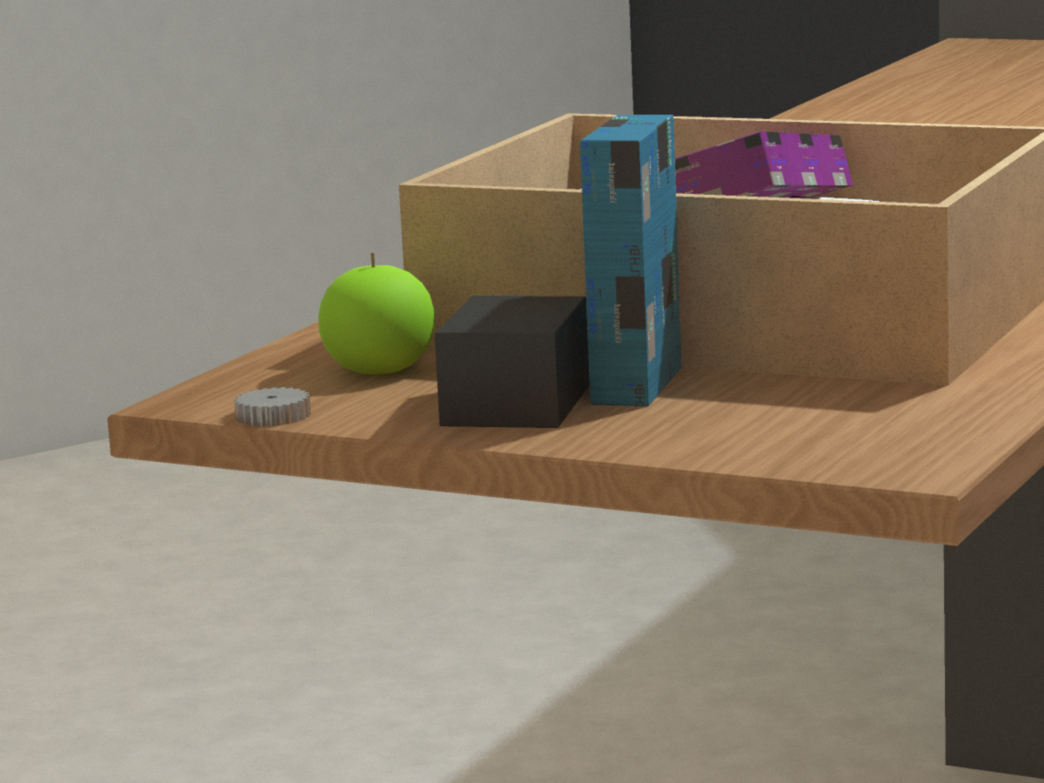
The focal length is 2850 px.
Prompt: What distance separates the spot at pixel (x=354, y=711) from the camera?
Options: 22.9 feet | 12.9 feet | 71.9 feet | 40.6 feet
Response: 12.9 feet

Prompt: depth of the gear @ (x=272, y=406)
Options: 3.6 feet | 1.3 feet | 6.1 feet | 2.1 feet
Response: 6.1 feet

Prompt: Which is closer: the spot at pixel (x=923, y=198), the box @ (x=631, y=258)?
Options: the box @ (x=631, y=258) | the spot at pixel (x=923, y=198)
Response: the box @ (x=631, y=258)

